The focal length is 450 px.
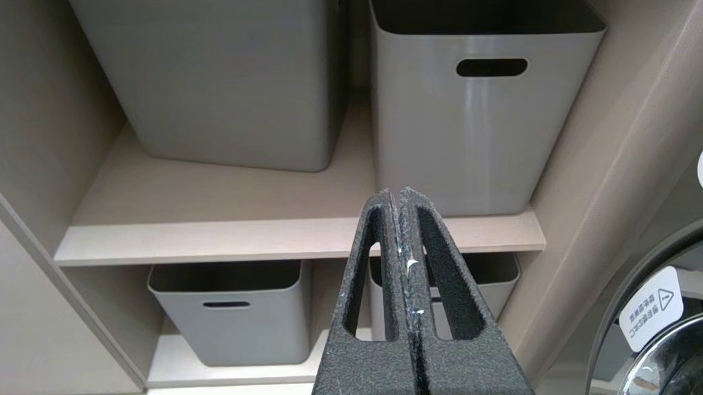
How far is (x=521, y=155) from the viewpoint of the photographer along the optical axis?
595 mm

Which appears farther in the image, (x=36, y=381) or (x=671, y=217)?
(x=36, y=381)

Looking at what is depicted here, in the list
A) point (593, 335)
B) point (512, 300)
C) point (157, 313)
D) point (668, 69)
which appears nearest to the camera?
point (668, 69)

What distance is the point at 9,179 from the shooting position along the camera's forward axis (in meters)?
0.56

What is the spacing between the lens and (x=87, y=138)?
0.74 m

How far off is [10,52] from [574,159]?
2.408ft

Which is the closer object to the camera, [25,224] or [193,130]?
[25,224]

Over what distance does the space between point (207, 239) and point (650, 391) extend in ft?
1.92

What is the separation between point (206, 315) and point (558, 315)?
59.1 centimetres

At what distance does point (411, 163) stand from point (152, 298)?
66.7 centimetres

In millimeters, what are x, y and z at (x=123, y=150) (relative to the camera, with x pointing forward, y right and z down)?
(811, -412, -84)

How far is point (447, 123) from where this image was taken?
1.809 feet

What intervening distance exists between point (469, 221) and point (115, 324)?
643 millimetres

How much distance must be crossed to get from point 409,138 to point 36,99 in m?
0.51

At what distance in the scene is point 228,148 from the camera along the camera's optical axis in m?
0.74

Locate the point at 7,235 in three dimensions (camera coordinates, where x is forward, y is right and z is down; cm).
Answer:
(57.0, -44.2, 4.9)

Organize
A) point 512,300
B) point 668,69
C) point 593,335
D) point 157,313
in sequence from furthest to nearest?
point 157,313 > point 512,300 > point 593,335 > point 668,69

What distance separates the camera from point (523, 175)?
62.3cm

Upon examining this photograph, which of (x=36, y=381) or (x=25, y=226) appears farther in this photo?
(x=36, y=381)

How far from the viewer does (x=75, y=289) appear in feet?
2.22

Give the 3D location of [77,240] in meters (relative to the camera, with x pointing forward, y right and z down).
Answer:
(0.660, -0.408, 0.064)

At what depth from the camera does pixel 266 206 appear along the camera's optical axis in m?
0.71

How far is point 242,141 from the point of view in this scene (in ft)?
2.38
